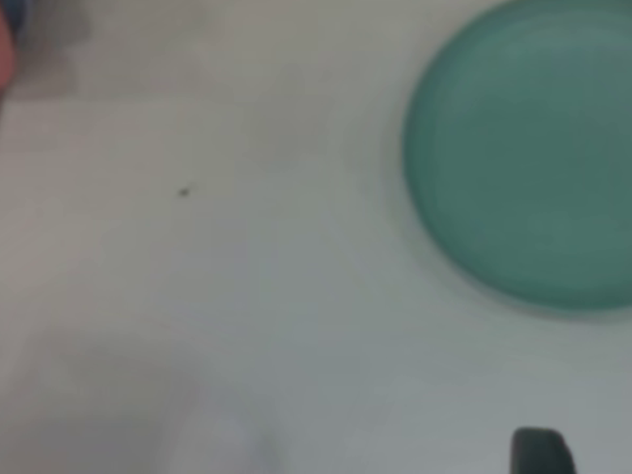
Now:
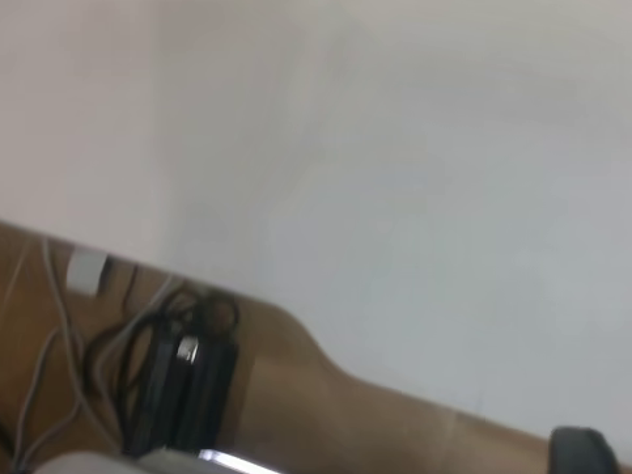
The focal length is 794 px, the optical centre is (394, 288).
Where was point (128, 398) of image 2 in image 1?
out of view
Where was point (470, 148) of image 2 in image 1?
[368, 428]
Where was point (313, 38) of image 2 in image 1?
[207, 331]
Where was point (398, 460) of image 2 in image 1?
out of view
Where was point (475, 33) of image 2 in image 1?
[361, 314]
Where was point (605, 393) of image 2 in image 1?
out of view
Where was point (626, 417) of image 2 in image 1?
out of view
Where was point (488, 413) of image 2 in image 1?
out of view
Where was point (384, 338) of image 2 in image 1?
out of view
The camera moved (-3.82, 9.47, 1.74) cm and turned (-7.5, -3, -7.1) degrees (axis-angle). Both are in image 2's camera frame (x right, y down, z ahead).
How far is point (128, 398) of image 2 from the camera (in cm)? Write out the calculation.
In image 1: out of view, so can't triangulate
Depth by eye ≈ 145.1 cm
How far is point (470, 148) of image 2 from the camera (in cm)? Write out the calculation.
In image 1: (368, 428)
Lens distortion: small
Corrected for the turn = (368, 428) rotated by (7.5, 3, 7.1) degrees = (399, 321)
Shift in y = 321 - 148 = 173 px
Pixels from centre = 321 - 288 = 33 px
Depth = (focal length * move down - pixels from centre * move ahead) / shift = (794 * 9.47 - 33 * 1.74) / 173 = (7519.18 - 57.42) / 173 = 7461.76 / 173 = 43.1 cm
